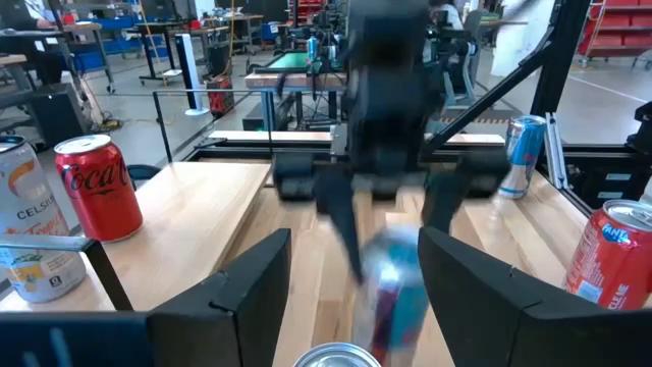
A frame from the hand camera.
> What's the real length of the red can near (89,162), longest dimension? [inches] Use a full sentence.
Measured end to end, the red can near (89,162) is approximately 5.0 inches.
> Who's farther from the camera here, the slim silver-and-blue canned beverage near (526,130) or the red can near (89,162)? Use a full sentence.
Of the two, the slim silver-and-blue canned beverage near (526,130) and the red can near (89,162), the farther is the slim silver-and-blue canned beverage.
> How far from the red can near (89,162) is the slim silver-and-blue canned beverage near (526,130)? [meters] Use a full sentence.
A string stretched from the slim silver-and-blue canned beverage near (526,130) to the red can near (89,162) would measure 0.591 meters.
